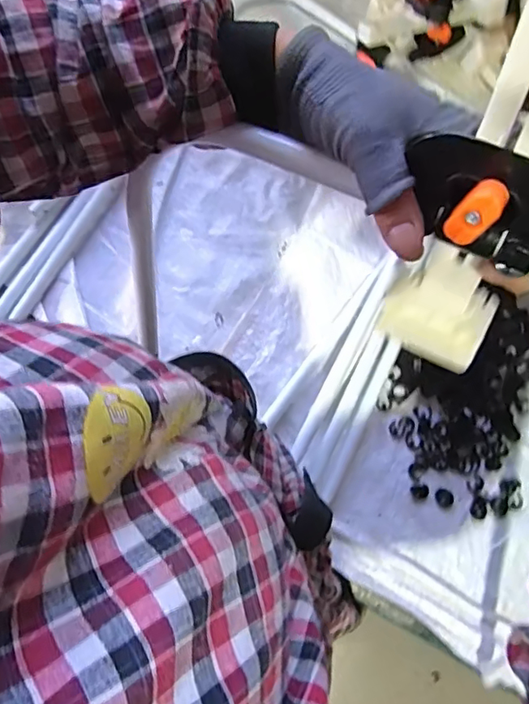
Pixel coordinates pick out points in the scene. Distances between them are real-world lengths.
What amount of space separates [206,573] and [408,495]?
463 millimetres

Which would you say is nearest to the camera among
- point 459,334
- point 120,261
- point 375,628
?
point 459,334

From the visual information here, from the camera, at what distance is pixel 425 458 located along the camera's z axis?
0.61 meters

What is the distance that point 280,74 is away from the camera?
26.8 centimetres

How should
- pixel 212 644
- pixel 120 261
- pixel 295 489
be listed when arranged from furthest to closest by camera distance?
1. pixel 120 261
2. pixel 295 489
3. pixel 212 644

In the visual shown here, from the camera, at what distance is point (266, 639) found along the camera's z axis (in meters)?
0.19

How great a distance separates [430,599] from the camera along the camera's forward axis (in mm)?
565

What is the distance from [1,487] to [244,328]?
0.52 metres

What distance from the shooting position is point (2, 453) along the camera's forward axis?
0.432 ft

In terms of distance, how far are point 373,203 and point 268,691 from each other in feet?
0.66

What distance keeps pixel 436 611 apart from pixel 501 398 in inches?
9.78

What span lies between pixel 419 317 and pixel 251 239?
402mm

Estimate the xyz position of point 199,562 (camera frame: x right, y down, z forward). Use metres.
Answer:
(-0.022, 0.072, 0.185)

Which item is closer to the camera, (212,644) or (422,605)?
(212,644)

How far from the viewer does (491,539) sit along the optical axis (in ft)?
1.91

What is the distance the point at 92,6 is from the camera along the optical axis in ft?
0.86

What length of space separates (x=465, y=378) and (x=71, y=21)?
52.5 centimetres

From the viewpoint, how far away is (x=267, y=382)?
2.078ft

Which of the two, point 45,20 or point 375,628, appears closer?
point 45,20

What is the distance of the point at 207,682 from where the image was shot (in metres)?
0.17

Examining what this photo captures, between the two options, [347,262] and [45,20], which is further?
[347,262]

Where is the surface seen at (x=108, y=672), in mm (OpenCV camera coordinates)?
(-41, 84, 144)

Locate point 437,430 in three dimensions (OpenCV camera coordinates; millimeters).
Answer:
(203, 92, 617)
